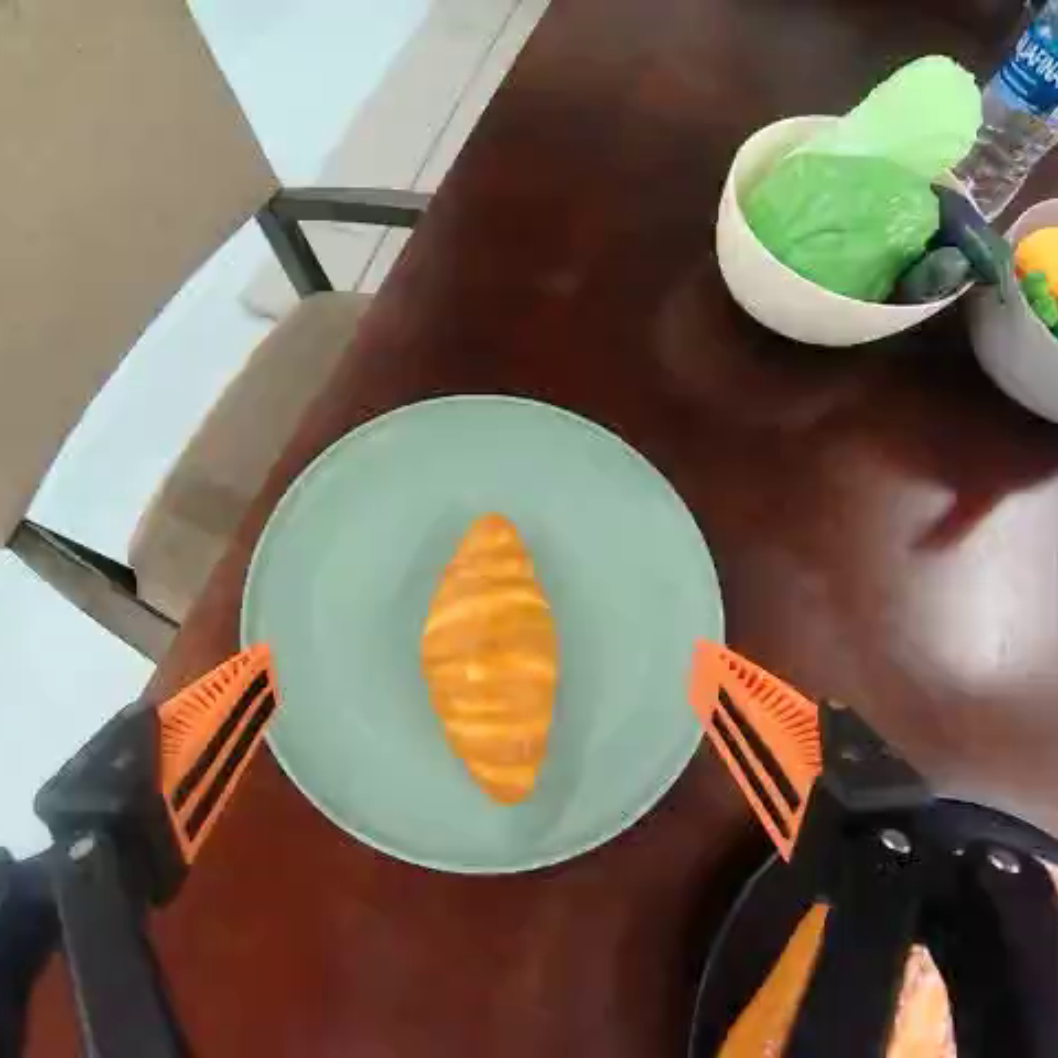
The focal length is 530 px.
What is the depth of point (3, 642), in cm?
102.2
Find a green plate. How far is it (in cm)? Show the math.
Position in the image: (358, 541)
Edges: (425, 865), (531, 401)
Apparent span = √((531 - 425)² + (865 - 401)²) = 476 px
Physical span ≈ 26.3 cm
Distance = focal length × physical span / apparent span = 530 × 26.3 / 476 = 29.3 cm
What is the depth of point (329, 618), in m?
0.293
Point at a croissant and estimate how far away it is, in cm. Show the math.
Position in the image: (490, 633)
Edges: (489, 514), (489, 796)
Apparent span = 796 - 514 = 282 px
Physical span ≈ 14.2 cm
Distance = focal length × physical span / apparent span = 530 × 14.2 / 282 = 26.7 cm
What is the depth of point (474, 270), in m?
0.385
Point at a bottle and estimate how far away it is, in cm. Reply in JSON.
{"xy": [1052, 89], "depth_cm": 31.0}
